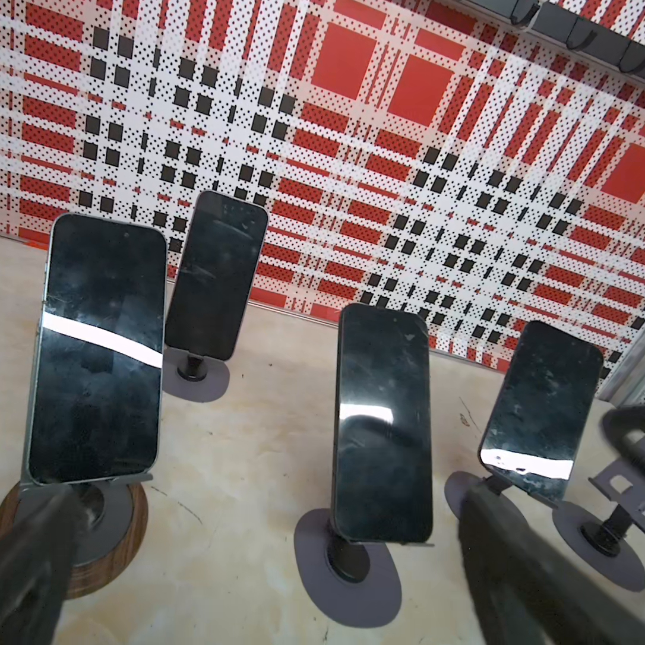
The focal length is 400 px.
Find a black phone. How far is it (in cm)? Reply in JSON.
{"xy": [230, 222], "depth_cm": 38.2}
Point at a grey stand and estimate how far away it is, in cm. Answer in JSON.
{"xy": [349, 574], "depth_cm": 29.2}
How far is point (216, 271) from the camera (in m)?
0.38
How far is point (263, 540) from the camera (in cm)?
30.1
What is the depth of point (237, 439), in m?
0.38
